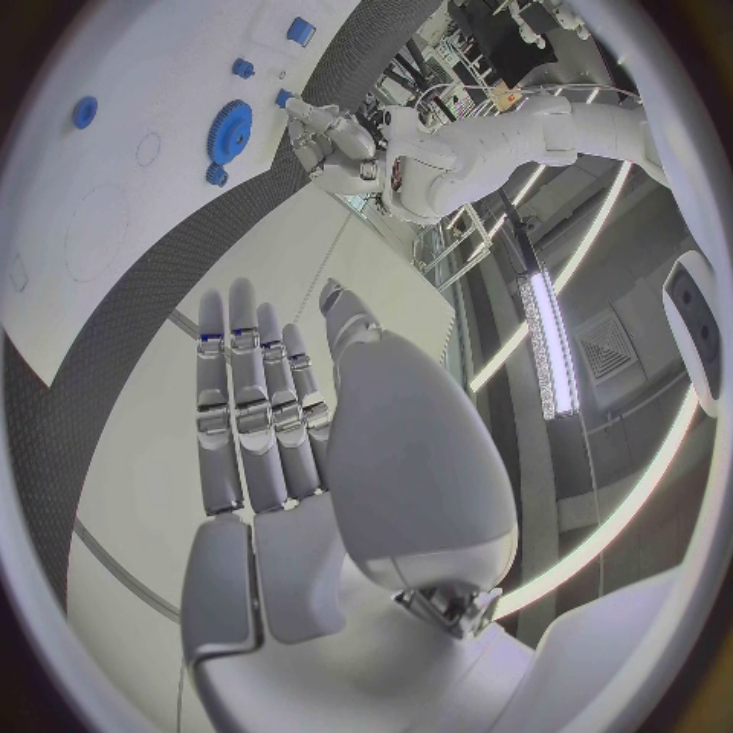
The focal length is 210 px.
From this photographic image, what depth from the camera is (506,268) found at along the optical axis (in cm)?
256.7

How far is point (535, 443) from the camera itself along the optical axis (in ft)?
4.85

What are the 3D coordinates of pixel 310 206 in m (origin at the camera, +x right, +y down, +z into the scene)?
(-0.304, -0.787, 1.113)

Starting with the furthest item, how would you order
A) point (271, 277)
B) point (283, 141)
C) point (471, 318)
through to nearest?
point (471, 318) > point (271, 277) > point (283, 141)

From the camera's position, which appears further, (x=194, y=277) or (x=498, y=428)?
(x=498, y=428)

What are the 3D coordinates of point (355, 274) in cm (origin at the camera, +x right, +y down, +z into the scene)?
(-3.1, -45.9, 124.0)

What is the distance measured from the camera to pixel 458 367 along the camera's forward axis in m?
2.42

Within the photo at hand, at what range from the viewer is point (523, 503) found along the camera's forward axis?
1.33 metres

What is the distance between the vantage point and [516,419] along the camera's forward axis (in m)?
1.74

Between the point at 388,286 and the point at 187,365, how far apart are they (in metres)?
1.22

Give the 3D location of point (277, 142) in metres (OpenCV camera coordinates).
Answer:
(-0.133, -0.287, 0.242)

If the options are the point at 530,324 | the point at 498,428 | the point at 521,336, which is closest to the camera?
the point at 530,324

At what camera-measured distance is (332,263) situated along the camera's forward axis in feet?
3.91

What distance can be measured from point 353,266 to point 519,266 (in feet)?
8.59

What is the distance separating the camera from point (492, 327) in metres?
2.46

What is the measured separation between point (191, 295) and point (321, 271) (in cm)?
73.7

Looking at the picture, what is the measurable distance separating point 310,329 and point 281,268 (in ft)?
1.09

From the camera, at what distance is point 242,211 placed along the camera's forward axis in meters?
0.30

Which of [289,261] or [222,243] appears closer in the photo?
[222,243]

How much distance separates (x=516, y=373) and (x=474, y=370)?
52.0 centimetres

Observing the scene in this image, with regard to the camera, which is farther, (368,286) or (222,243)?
(368,286)

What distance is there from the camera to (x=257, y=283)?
1.01 metres

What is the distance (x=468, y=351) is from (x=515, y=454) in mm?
1165
